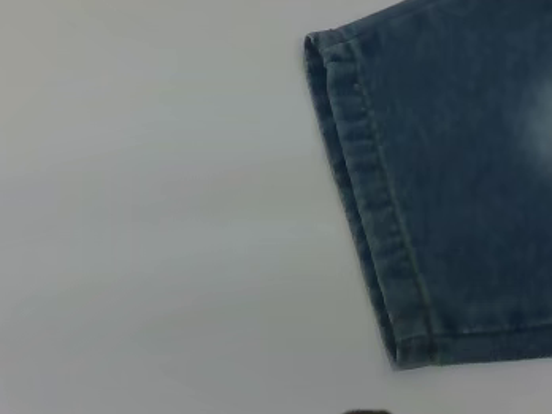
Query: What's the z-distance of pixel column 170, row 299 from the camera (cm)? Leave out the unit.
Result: 40.0
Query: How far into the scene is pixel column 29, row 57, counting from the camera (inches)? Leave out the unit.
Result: 17.5
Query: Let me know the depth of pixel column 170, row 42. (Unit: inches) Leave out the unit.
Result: 17.6
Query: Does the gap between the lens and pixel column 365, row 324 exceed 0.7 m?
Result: nope
